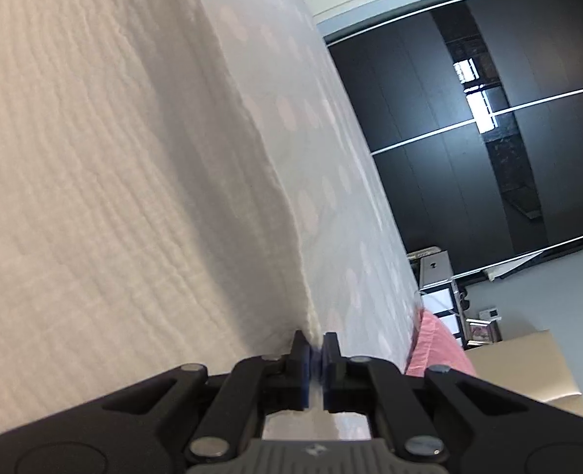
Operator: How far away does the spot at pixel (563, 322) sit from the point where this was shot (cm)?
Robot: 136.1 cm.
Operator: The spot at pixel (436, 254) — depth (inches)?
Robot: 73.1 in.
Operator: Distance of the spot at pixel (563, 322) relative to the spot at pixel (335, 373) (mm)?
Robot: 1837 mm.
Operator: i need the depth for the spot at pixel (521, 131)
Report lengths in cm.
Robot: 181.0 cm.
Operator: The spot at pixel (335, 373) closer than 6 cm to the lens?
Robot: No.
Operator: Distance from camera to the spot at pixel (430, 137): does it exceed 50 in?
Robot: Yes.
